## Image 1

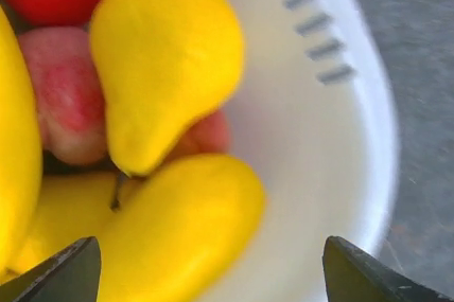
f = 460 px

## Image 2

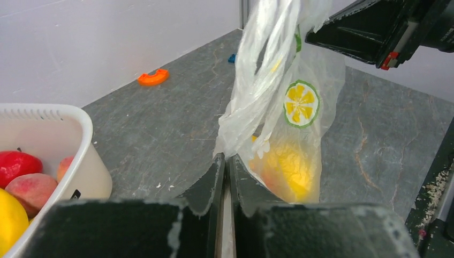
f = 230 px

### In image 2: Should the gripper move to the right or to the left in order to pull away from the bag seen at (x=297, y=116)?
left

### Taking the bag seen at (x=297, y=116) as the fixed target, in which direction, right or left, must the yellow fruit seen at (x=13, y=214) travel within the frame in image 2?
right

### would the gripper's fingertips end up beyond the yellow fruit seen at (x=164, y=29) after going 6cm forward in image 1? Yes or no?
No.

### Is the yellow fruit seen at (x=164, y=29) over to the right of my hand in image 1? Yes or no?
No.

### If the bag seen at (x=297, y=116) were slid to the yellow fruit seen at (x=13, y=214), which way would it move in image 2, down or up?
down

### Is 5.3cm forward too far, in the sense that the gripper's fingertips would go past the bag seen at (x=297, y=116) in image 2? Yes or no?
No.

